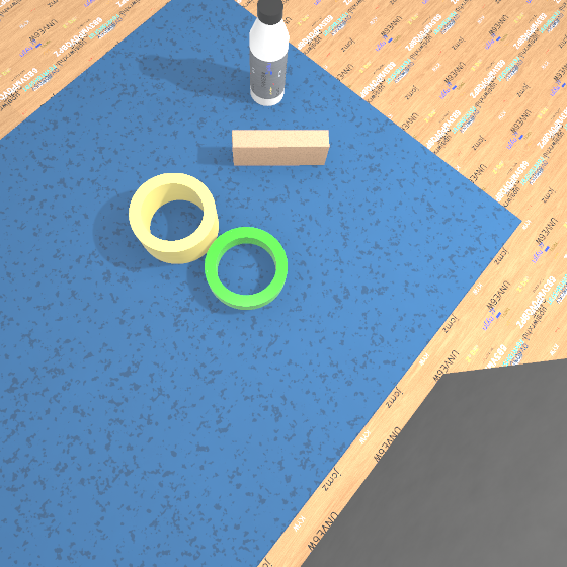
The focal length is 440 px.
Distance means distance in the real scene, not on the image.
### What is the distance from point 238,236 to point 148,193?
Approx. 12.1 cm.

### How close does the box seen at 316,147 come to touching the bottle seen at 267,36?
Approx. 7.1 cm.

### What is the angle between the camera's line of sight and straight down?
Approx. 15 deg.

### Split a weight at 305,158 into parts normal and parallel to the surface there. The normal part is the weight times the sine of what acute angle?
Approx. 0 deg.

